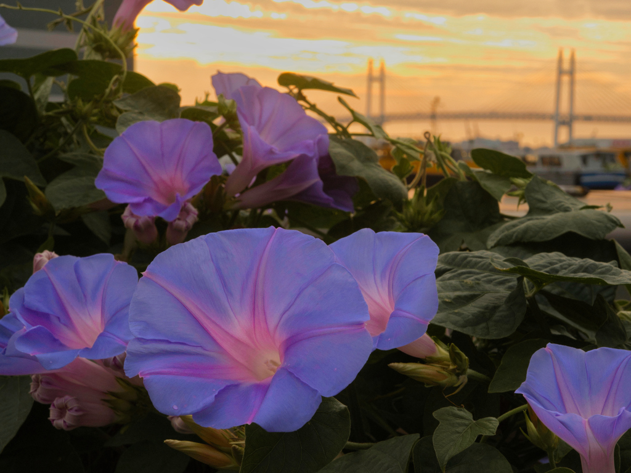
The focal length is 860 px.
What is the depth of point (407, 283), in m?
0.28
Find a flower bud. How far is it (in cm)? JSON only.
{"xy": [84, 394], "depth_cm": 34.0}
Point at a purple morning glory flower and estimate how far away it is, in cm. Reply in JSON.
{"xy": [246, 329], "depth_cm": 27.5}
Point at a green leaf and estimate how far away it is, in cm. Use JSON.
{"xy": [553, 217], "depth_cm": 39.3}
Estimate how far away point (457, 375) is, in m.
0.32
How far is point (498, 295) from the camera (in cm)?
34.1
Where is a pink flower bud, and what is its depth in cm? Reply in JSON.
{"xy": [76, 382], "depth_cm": 33.8}
